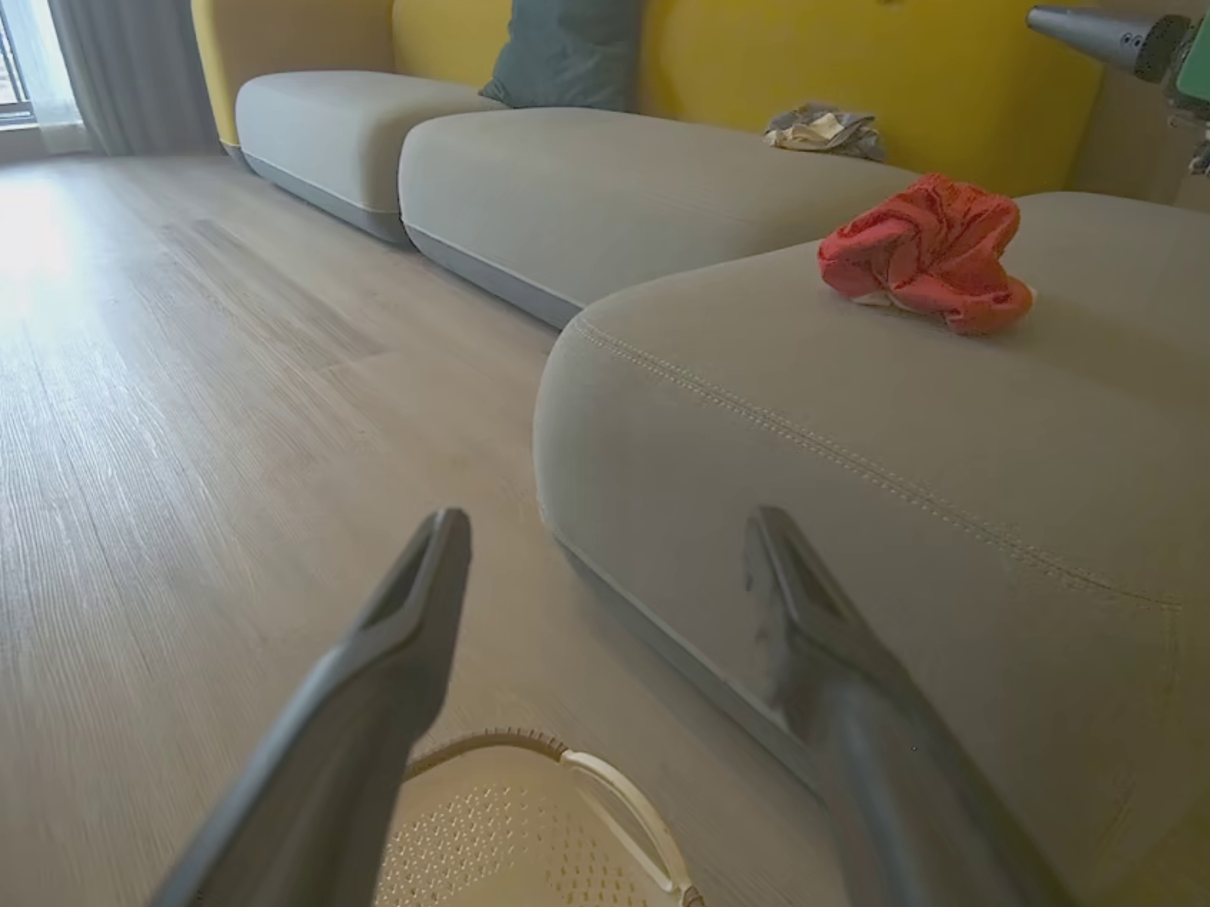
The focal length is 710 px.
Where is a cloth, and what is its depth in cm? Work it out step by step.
Pixel: (908, 259)
Opposite edges: (914, 312), (954, 181)
Size in pixels = sqrt((954 - 914)**2 + (312 - 181)**2) = 137 px
Real size ~ 11.2 cm
Depth = focal length * real size / size in pixels = 710 * 11.2 / 137 = 58.0 cm
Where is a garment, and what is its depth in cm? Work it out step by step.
Pixel: (825, 130)
Opposite edges: (770, 121), (878, 135)
Size in pixels = sqrt((878 - 770)**2 + (135 - 121)**2) = 109 px
Real size ~ 18.8 cm
Depth = focal length * real size / size in pixels = 710 * 18.8 / 109 = 122.5 cm
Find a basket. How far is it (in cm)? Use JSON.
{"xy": [534, 881], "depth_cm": 52.2}
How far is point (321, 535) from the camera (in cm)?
87.2
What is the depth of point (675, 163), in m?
1.145
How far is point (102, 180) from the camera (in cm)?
231.5
